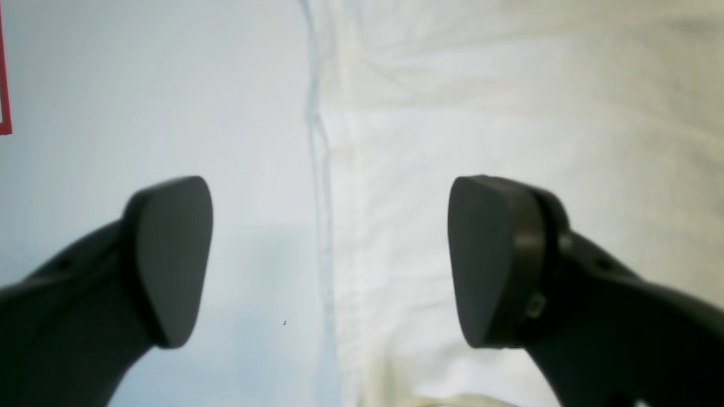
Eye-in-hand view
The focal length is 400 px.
- How far away from the viewer does the T-shirt at (525, 142) sit? Give it in cm.
= 20.0
- which of the spot at pixel (624, 10) and the spot at pixel (76, 219) does the camera see from farther away
= spot at pixel (76, 219)
- Depth of the spot at pixel (200, 349) minus depth of the spot at pixel (381, 383)? Give it in cm.
= 4.0
- Does the spot at pixel (143, 160) fall at a range of less than 20 centimetres from the camera? (yes/no)
= no
